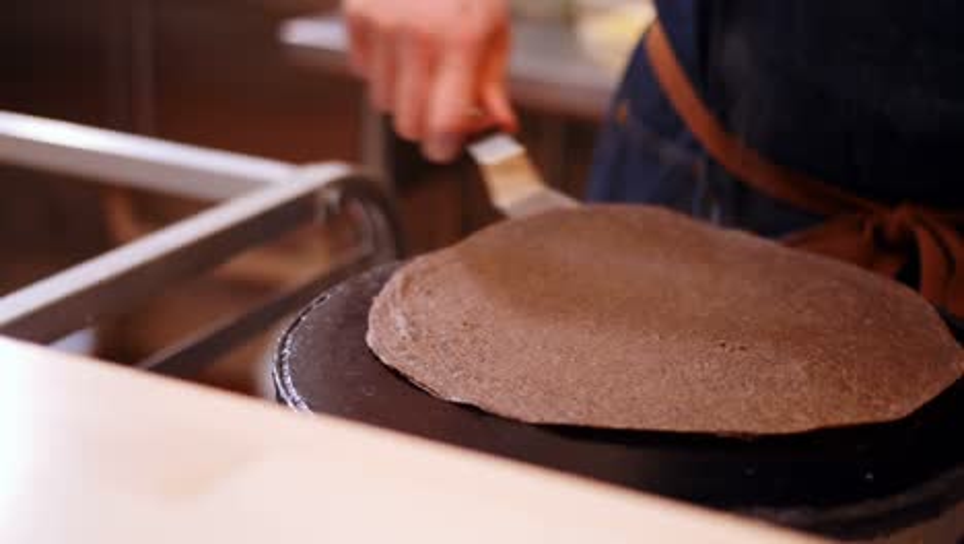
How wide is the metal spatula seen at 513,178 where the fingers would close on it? Around 4.5 cm
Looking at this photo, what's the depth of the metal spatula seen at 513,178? Around 151.5 cm
